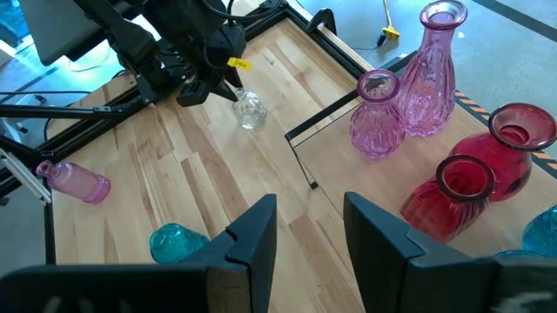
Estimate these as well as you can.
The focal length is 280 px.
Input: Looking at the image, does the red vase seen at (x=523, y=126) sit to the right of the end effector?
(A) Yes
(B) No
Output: A
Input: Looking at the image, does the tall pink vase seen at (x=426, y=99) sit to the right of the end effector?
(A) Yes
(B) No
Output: A
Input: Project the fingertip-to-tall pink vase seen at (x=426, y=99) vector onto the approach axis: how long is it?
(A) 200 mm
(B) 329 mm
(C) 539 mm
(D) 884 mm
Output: A
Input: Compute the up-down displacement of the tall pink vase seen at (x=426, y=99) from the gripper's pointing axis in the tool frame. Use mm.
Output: 7 mm up
